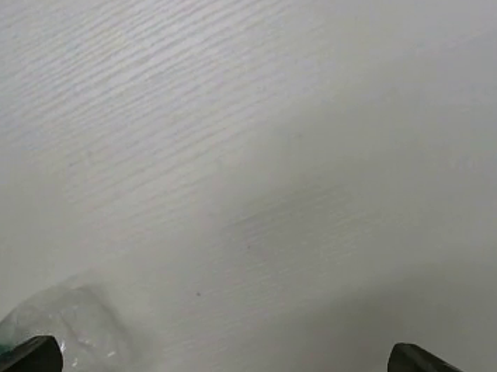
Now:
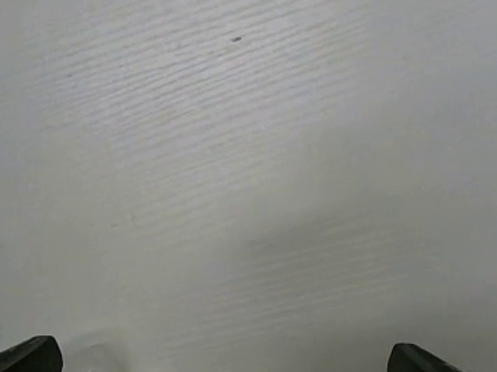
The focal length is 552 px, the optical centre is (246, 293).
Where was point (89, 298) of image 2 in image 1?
[60, 238]
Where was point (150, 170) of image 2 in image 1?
[102, 108]
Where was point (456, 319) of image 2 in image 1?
[399, 212]
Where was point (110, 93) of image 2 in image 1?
[54, 38]
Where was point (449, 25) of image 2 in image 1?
out of view
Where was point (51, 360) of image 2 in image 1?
on the gripper
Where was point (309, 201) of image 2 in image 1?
[252, 119]
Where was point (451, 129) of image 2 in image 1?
[373, 36]
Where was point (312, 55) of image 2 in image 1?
out of view
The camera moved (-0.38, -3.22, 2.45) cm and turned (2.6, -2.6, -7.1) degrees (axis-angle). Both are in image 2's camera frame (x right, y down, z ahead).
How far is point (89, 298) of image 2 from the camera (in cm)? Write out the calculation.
In image 1: (60, 238)
Lens distortion: small
With the camera's turn undone = (60, 238) rotated by (-2.6, 2.6, 7.1) degrees = (95, 243)
Shift in y = 243 − 298 = -55 px
Pixels from centre = 243 − 293 = -50 px
Depth = (focal length × move down − pixels from centre × move ahead) ÷ shift = (552 × (-3.22) − (-50) × 2.45) ÷ (-55) = (-1777.44 − (-122.5)) ÷ (-55) = -1654.94 ÷ (-55) = 30.1 cm
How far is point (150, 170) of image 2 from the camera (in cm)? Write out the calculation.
In image 1: (102, 108)
Lens distortion: small
With the camera's turn undone = (102, 108) rotated by (-2.6, 2.6, 7.1) degrees = (152, 123)
Shift in y = 123 − 170 = -47 px
Pixels from centre = 123 − 293 = -170 px
Depth = (focal length × move down − pixels from centre × move ahead) ÷ shift = (552 × (-3.22) − (-170) × 2.45) ÷ (-47) = (-1777.44 − (-416.5)) ÷ (-47) = -1360.94 ÷ (-47) = 29.0 cm
